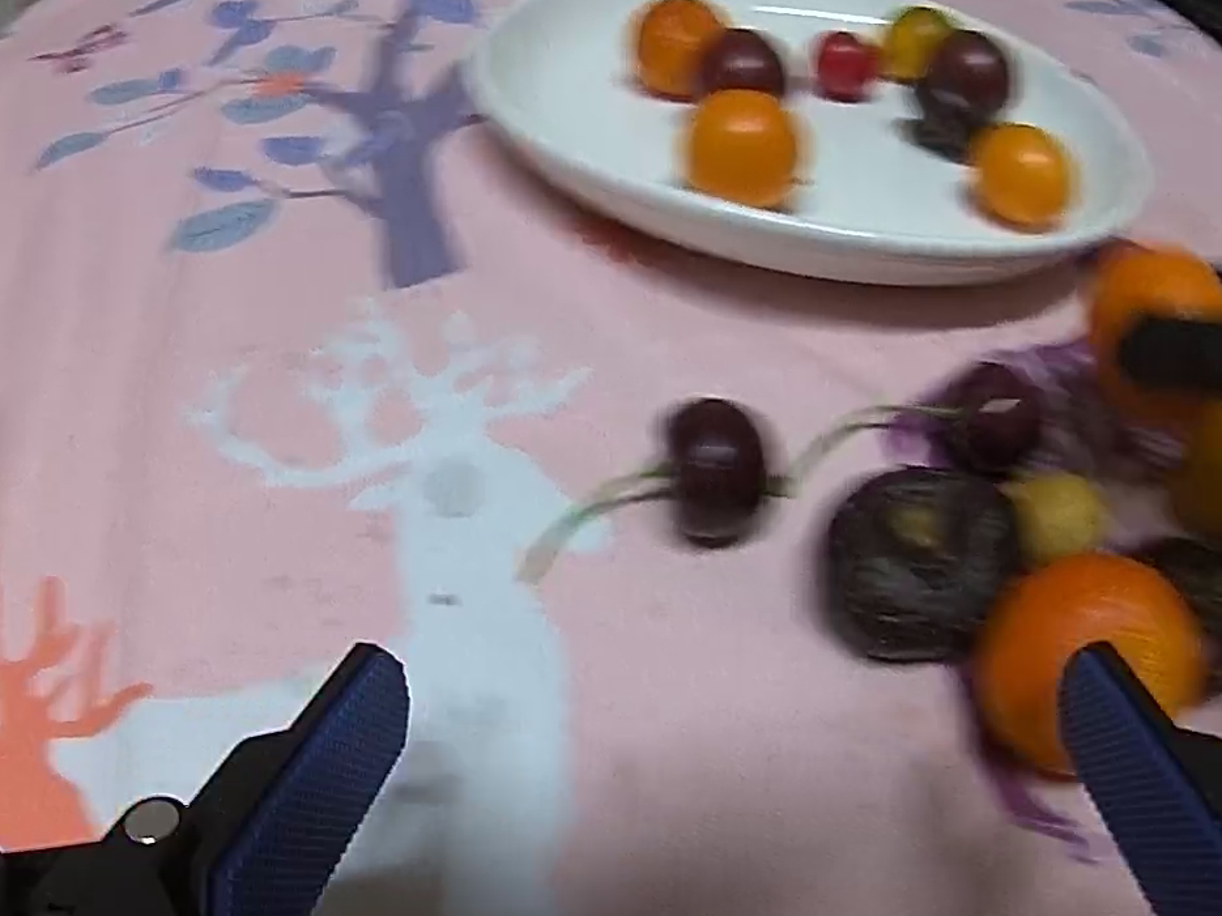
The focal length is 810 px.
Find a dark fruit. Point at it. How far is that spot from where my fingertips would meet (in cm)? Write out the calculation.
Where the fingertips would meet: at (729, 640), depth ≈ 13.1 cm
Dark fruit: at (920, 552), depth ≈ 15.4 cm
Forward = object depth - fingertip depth = 15.4 - 13.1 = 2.3 cm
Right of the fingertips ≈ 3.8 cm
Down from the fingertips ≈ -1.1 cm
Total distance = √(forward² + right² + down²) = √(2.3² + 3.8² + (-1.1)²) = 4.6 cm
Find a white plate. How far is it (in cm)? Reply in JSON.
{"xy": [884, 209], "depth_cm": 25.9}
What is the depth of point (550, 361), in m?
0.20
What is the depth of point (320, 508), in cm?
16.6
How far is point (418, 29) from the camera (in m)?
0.34
